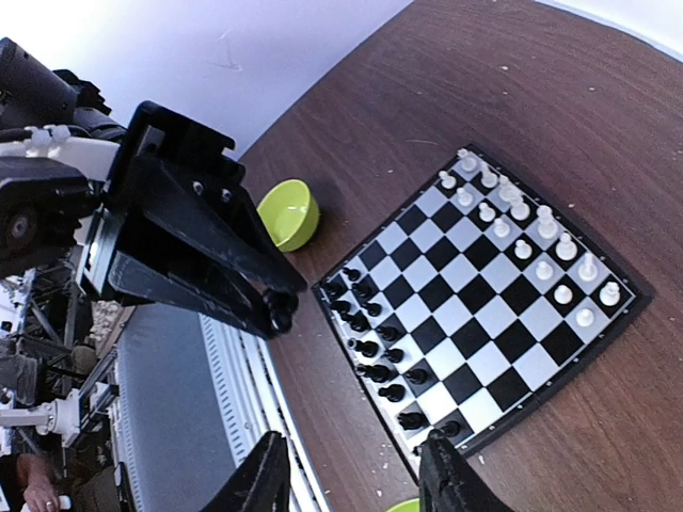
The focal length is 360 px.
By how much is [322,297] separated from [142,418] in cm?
52.1

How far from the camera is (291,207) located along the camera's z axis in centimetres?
56.0

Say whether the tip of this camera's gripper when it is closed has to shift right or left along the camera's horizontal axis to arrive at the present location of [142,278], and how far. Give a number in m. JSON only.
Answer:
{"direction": "left", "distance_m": 0.090}

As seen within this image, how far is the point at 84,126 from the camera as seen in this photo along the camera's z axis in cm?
17.0

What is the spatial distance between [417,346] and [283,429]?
21.6 centimetres

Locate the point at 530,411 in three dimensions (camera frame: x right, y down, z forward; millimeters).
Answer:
(162, 139, 271)

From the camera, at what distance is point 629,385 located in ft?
0.781

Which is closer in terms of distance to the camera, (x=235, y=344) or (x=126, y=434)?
(x=235, y=344)

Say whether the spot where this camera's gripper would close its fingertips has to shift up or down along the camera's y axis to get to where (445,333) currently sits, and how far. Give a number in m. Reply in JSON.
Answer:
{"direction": "down", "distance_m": 0.025}

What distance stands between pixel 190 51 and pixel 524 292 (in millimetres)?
724

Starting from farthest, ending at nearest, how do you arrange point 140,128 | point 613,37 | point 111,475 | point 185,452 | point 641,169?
point 111,475
point 185,452
point 613,37
point 641,169
point 140,128

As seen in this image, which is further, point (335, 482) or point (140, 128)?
point (335, 482)

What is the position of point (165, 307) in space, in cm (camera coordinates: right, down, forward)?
(-39.2, 11.7, 71.2)

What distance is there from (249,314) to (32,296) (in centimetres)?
352.5

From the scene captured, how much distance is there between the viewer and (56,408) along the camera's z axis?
0.771m

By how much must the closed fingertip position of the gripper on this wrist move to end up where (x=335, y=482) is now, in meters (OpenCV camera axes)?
(-0.015, 0.208, 0.267)

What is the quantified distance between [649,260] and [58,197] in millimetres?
423

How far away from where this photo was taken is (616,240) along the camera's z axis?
29.1cm

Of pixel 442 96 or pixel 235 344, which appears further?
pixel 235 344

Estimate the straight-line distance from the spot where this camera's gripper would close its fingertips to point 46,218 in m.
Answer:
0.122

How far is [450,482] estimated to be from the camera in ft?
0.217

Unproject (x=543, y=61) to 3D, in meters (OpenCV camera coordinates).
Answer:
(0.281, -0.274, 0.416)

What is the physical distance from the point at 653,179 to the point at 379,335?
349 mm

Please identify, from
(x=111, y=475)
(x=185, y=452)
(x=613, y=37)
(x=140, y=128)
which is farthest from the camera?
(x=111, y=475)

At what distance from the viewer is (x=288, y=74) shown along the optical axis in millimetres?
735

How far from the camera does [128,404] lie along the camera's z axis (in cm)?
67.5

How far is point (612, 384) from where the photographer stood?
0.814 feet
